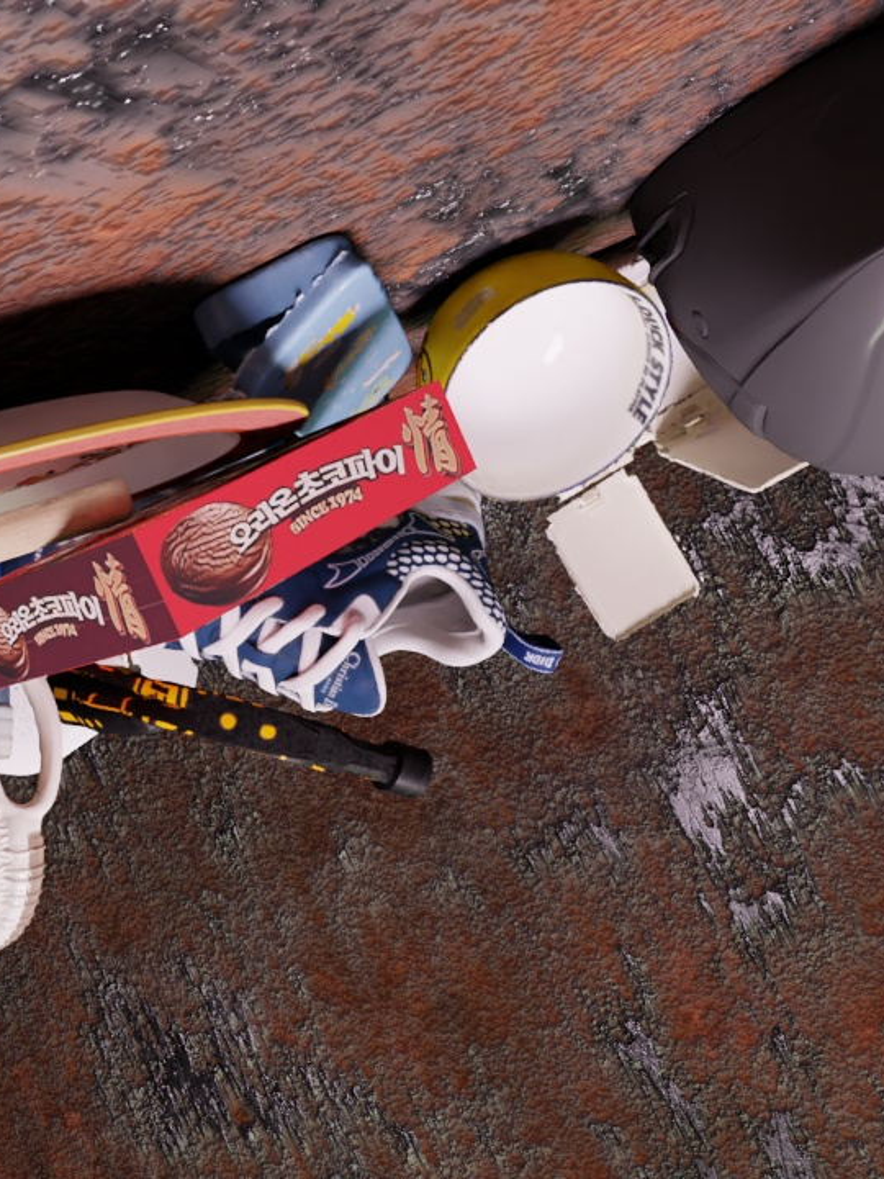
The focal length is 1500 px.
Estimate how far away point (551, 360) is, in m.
0.663
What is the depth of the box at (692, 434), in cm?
77.3
